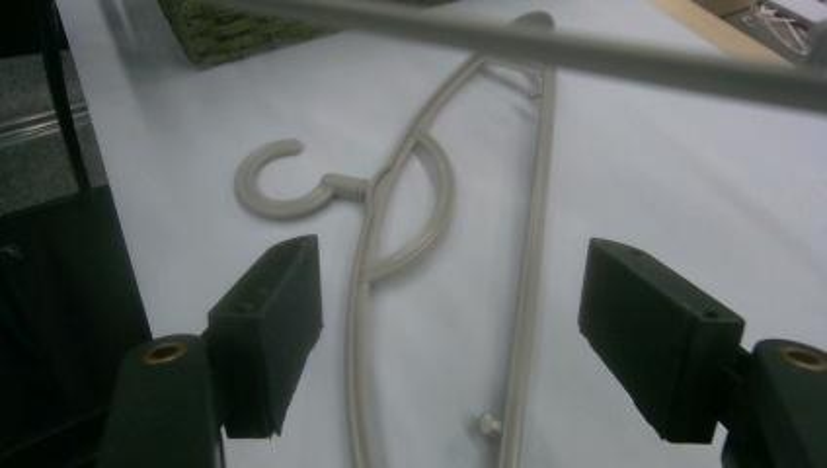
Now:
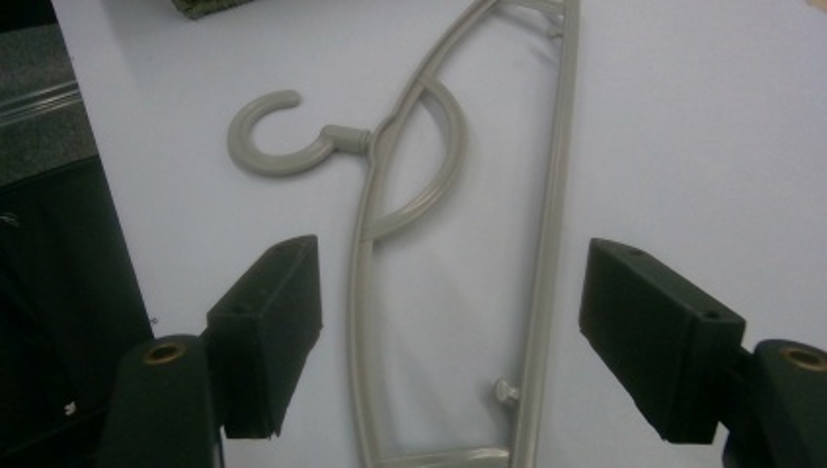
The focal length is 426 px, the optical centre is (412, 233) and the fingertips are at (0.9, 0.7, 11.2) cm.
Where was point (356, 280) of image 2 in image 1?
[353, 320]
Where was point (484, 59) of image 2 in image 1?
[471, 115]
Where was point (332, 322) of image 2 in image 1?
[331, 357]
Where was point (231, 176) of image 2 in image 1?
[236, 218]
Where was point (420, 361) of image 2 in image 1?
[411, 396]
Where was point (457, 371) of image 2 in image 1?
[445, 405]
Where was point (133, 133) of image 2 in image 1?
[144, 175]
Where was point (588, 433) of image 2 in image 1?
[564, 463]
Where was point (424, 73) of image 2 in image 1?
[417, 126]
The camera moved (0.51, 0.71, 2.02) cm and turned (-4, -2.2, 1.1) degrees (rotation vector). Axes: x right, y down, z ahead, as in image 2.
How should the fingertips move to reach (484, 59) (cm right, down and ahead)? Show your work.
In image 1: (471, 115)
Lens distortion: small
Without the rotation = (471, 115) rotated by (4, 2.2, -1.1) degrees = (487, 80)
Parallax in y = 80 − 59 = 21 px
Pixels from centre = 80 − 233 = -153 px
Depth = (focal length × move down − pixels from centre × move ahead) ÷ parallax = (426 × 0.71 − (-153) × 2.02) ÷ 21 = (302.46 − (-309.06)) ÷ 21 = 611.52 ÷ 21 = 29.1 cm
Right of the camera = (x − centre x) × depth ÷ focal length = (484 − 412) × 29.1 ÷ 426 = 4.9 cm
Down from the camera = (y − centre y) × depth ÷ focal length = (59 − 233) × 29.1 ÷ 426 = -11.9 cm
Offset = (right, down, depth) − fingertips = (4.9, -11.9, 29.1) − (0.9, 0.7, 11.2) = (4.0, -12.6, 17.9) cm
If I closed now, would that point be between the fingertips? no
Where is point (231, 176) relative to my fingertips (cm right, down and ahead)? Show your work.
In image 1: (236, 218)
Lens distortion: small
Without the rotation = (236, 218) rotated by (4, 2.2, -1.1) degrees = (254, 192)
Parallax in x = 254 − 231 = 23 px
Pixels from centre = 254 − 412 = -158 px
Depth = (focal length × move right − pixels from centre × move ahead) ÷ parallax = (426 × 0.51 − (-158) × 2.02) ÷ 23 = (217.26 − (-319.16)) ÷ 23 = 536.42 ÷ 23 = 23.3 cm
Right of the camera = (x − centre x) × depth ÷ focal length = (231 − 412) × 23.3 ÷ 426 = -9.9 cm
Down from the camera = (y − centre y) × depth ÷ focal length = (176 − 233) × 23.3 ÷ 426 = -3.1 cm
Offset = (right, down, depth) − fingertips = (-9.9, -3.1, 23.3) − (0.9, 0.7, 11.2) = (-10.8, -3.8, 12.1) cm
If I closed now, would that point be between the fingertips? no
